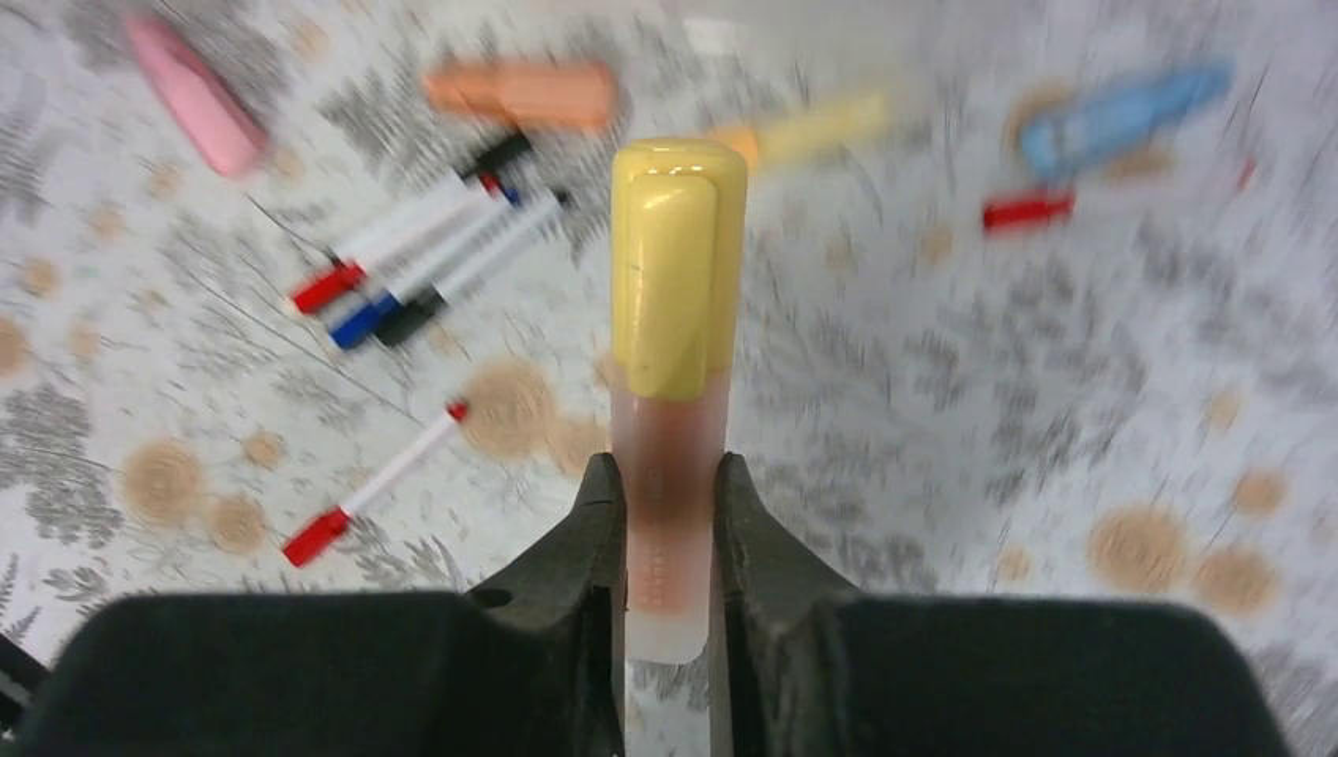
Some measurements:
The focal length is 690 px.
> Suppose this picture is shown in a mirrored, selfie-style preview. Does the orange highlighter @ [545, 95] appear on the left or right side of the pink highlighter @ [215, 122]?
left
> To place a cup beside the pink highlighter @ [215, 122] on the side away from the orange highlighter @ [545, 95], should it go left or right of the pink highlighter @ [215, 122] in the image?
left
